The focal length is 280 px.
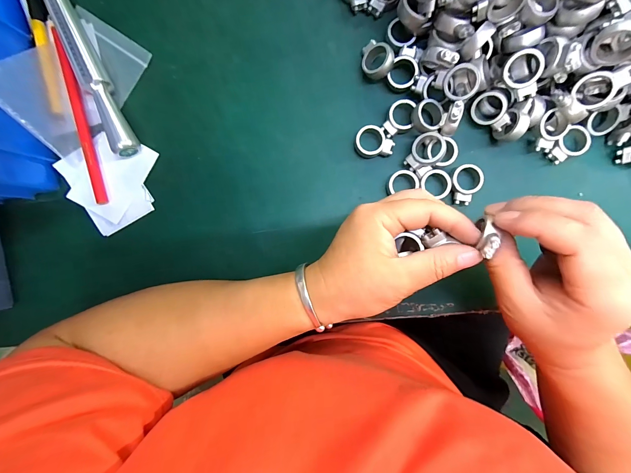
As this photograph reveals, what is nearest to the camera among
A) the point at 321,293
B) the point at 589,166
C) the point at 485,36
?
the point at 321,293

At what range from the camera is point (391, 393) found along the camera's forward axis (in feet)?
0.655

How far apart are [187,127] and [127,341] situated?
182mm

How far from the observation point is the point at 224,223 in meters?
0.258

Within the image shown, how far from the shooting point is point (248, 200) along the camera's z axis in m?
0.258

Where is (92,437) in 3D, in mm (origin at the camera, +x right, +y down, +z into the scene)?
(-101, 91, 128)

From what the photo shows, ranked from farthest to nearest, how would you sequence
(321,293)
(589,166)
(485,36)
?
(589,166), (485,36), (321,293)

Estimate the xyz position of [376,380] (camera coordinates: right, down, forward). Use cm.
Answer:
(4.6, 10.8, 21.1)

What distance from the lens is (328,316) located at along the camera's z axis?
0.188m

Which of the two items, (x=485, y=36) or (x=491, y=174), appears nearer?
(x=485, y=36)

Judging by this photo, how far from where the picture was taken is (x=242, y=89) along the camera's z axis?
0.252m

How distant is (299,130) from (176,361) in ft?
0.680

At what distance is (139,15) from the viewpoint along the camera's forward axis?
0.251 m

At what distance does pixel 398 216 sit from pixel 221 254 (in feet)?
0.535

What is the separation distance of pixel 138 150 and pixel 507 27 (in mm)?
317

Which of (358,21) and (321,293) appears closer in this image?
(321,293)

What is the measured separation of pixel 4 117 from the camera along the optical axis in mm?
214

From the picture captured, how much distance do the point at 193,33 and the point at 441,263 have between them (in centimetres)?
28.4

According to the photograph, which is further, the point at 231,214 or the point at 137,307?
the point at 231,214

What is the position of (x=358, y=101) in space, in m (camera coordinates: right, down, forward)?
(0.039, -0.121, 0.251)

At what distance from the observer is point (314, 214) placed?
25.4 centimetres

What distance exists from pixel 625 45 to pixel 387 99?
16.3 centimetres

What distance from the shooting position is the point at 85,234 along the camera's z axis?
258mm
